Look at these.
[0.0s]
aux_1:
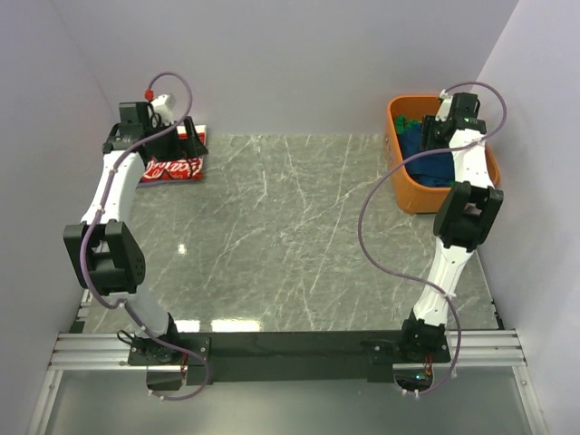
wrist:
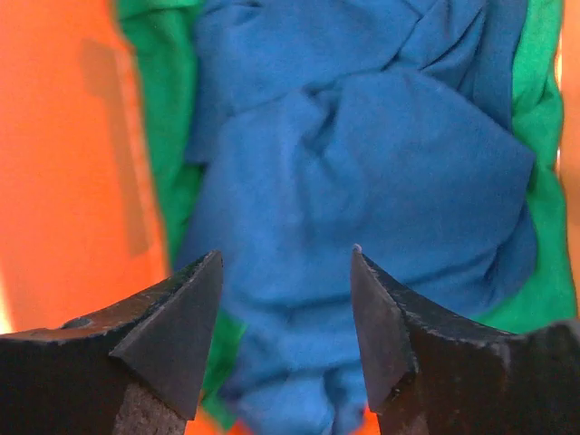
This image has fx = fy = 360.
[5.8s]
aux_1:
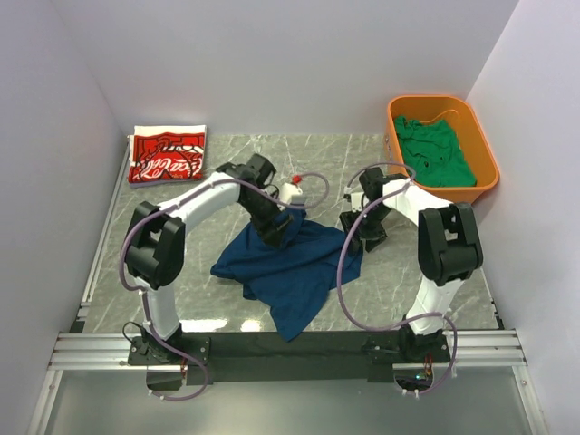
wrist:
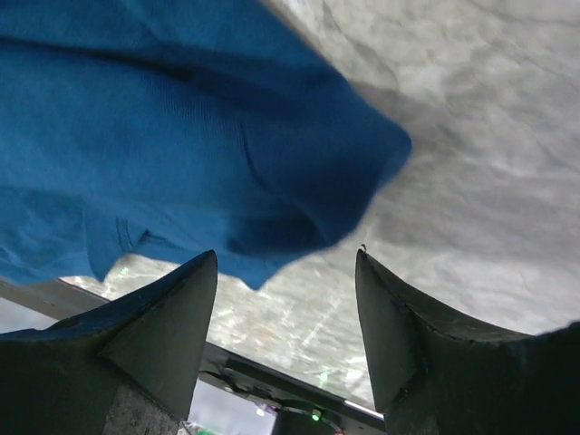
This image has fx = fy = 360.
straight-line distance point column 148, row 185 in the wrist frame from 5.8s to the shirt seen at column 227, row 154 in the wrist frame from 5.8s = 33 millimeters
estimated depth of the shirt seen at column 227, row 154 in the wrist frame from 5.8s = 120 millimeters
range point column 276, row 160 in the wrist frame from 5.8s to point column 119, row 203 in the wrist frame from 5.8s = 96 millimeters
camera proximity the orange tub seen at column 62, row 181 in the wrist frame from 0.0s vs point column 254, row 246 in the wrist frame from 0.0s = the orange tub seen at column 62, row 181 in the wrist frame from 0.0s
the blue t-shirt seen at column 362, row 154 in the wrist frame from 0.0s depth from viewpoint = 205 millimeters
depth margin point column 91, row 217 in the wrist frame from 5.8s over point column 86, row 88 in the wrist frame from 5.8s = 82 millimeters
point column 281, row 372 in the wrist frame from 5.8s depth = 331 millimeters
